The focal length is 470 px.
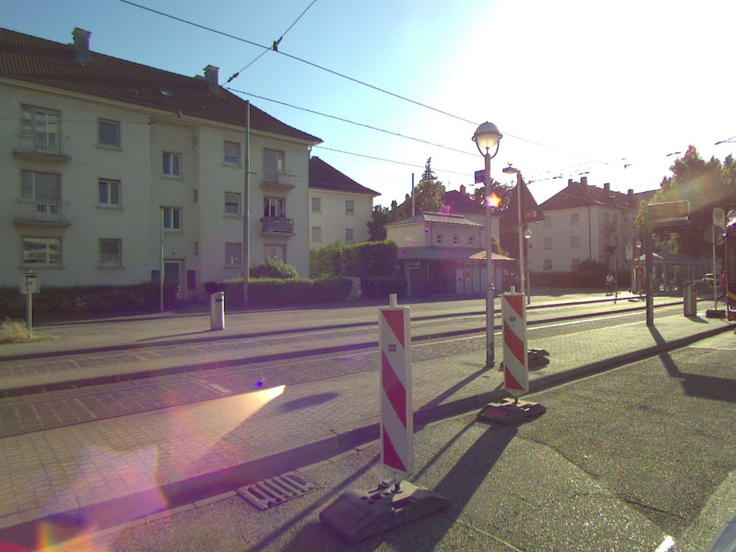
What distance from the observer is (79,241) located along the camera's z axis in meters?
23.0

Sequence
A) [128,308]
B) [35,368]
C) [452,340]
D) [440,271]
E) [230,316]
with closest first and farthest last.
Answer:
[35,368] < [452,340] < [230,316] < [128,308] < [440,271]

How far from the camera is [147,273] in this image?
2496 centimetres

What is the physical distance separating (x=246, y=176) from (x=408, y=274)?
14.5 metres

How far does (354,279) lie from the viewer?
104 ft

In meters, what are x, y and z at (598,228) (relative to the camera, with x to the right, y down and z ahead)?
(29.39, -5.79, 59.70)

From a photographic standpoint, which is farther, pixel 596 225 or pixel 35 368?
pixel 596 225

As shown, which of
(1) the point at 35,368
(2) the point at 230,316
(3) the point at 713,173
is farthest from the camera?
(3) the point at 713,173

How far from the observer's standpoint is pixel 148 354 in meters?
10.1

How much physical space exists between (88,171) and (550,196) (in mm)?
58812

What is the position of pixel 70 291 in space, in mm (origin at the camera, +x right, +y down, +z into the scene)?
(-11837, 613, 19128)

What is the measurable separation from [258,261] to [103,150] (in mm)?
9777

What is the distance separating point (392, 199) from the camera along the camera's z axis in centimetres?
4713

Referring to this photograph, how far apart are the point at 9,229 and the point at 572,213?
5971cm

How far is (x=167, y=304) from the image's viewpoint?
2188cm

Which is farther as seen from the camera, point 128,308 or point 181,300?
point 181,300

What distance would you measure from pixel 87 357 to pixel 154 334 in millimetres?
2630

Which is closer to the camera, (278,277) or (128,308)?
(128,308)

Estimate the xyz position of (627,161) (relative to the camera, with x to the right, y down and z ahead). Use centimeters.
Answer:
(908, -386, 1636)

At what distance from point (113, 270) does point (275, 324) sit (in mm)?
13766

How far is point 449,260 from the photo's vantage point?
34.3 m

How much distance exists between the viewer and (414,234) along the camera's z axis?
119 ft

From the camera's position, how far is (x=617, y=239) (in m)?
62.7
